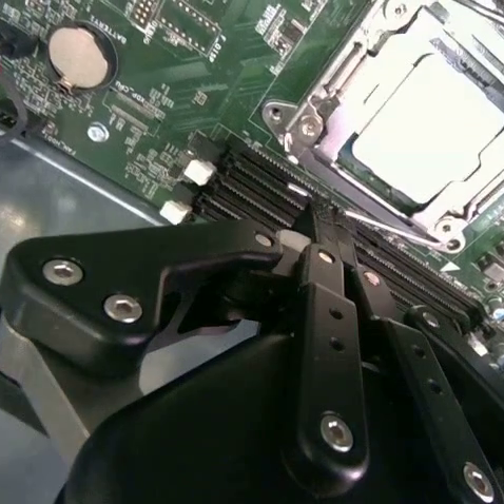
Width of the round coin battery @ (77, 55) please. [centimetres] 2.3
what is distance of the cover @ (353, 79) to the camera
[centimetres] 14.1
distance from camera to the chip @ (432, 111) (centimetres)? 14.4
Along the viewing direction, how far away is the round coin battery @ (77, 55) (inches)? 5.6
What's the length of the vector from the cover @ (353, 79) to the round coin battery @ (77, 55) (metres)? 0.094
